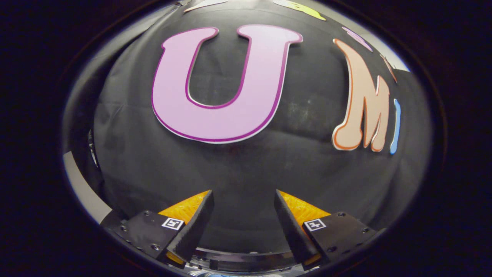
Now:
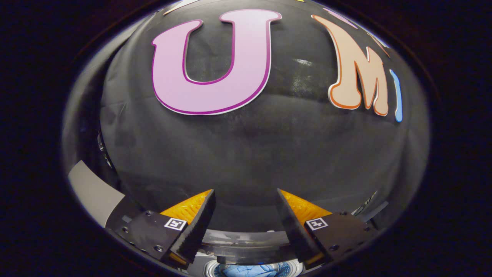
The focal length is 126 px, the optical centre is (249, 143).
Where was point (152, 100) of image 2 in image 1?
[148, 112]
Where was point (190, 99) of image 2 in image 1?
[189, 122]
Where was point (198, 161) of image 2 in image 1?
[187, 184]
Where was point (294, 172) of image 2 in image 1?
hidden
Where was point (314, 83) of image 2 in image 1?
[320, 122]
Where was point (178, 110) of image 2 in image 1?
[174, 130]
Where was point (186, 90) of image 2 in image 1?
[186, 111]
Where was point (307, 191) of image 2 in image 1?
hidden
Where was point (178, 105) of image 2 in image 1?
[175, 125]
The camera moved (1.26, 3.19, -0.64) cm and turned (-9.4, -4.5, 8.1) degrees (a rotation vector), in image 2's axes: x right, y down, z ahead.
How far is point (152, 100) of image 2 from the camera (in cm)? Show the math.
Match in image 1: (148, 112)
Lens distortion: too large to triangulate
Estimated depth ≈ 20.0 cm
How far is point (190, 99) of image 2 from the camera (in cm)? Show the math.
Match in image 1: (189, 122)
Lens distortion: too large to triangulate
Estimated depth ≈ 19.9 cm
